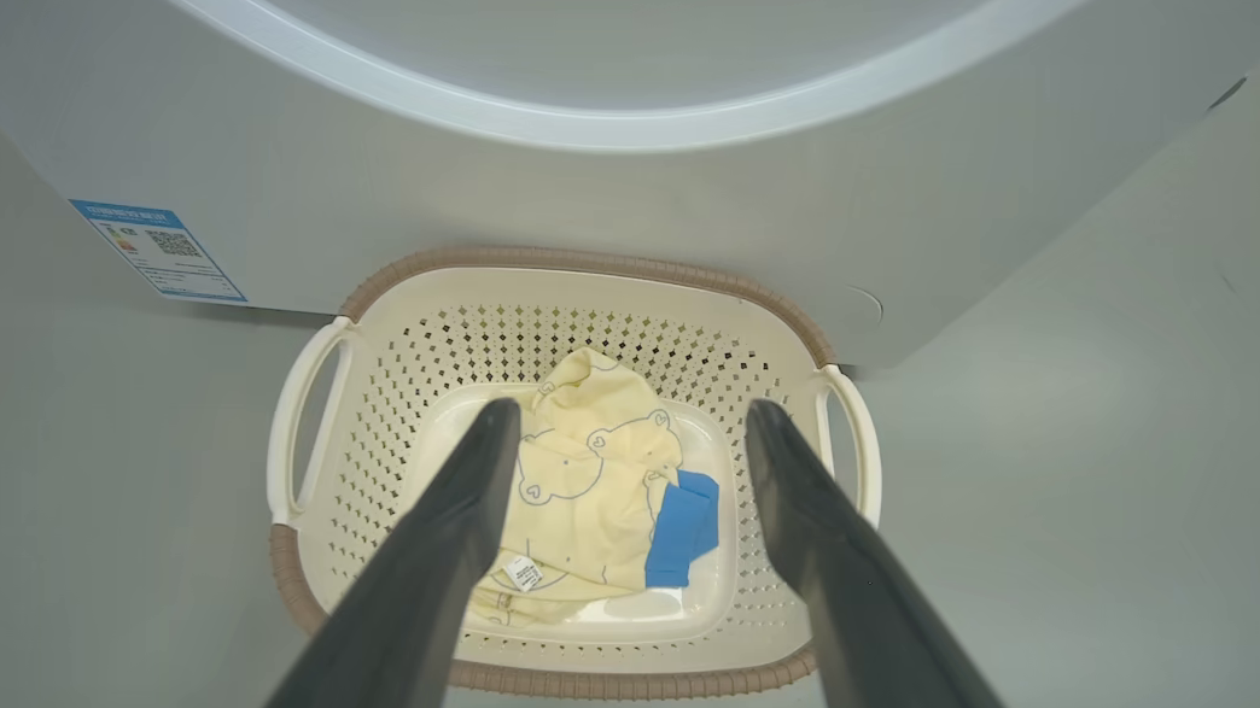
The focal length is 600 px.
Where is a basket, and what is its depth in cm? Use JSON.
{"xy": [468, 317], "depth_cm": 39.1}
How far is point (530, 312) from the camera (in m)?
0.396
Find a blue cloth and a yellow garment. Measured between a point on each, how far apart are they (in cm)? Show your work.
Blue cloth: at (688, 514), depth ≈ 40.0 cm
Yellow garment: at (598, 462), depth ≈ 40.2 cm
Offset in the image plane ≈ 7.0 cm
Depth offset = 40.2 - 40.0 = 0.2 cm
Total distance = √(offset in the image plane² + depth offset²) = √(7.0² + 0.2²) = 7.0 cm
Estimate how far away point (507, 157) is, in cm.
29.4
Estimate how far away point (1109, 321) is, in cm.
59.5
